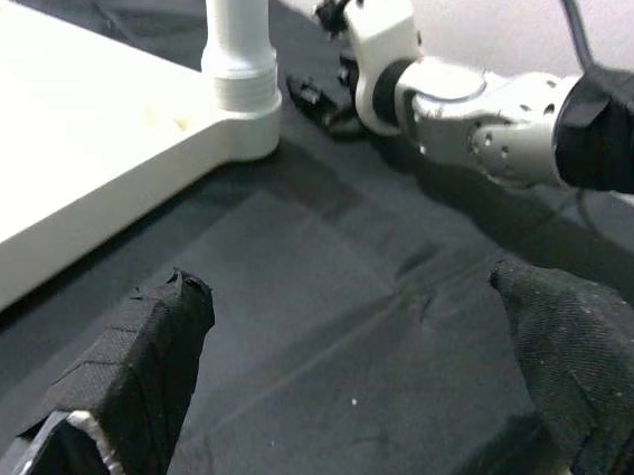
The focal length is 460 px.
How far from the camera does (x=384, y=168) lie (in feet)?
1.014

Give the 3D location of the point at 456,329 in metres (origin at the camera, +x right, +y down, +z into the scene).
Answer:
(0.067, 0.044, 0.217)

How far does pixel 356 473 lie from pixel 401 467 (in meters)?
0.018

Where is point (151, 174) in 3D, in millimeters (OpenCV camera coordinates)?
(-95, -36, 264)

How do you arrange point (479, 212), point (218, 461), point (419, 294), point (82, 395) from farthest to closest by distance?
1. point (479, 212)
2. point (419, 294)
3. point (218, 461)
4. point (82, 395)

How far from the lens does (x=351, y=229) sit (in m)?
0.265

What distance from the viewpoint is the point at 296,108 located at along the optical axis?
358mm

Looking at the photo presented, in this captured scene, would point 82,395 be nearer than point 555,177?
Yes

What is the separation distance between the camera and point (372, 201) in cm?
28.4

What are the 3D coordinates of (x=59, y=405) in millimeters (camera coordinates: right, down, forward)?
(-34, 22, 60)

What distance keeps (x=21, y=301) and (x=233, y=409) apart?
0.403ft

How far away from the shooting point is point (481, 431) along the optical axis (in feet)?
0.604

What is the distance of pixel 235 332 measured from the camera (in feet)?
0.688

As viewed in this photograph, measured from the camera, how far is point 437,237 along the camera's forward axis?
26.1 centimetres

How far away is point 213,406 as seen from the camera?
18.4cm

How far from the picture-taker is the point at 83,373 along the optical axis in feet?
0.211

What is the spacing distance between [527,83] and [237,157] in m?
0.181

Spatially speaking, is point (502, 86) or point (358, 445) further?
point (502, 86)

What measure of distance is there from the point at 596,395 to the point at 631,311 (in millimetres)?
15

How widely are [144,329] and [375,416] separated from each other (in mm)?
135

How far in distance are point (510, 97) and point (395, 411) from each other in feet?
0.567

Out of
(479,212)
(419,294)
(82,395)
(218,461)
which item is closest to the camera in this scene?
(82,395)

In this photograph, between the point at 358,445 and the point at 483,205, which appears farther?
the point at 483,205
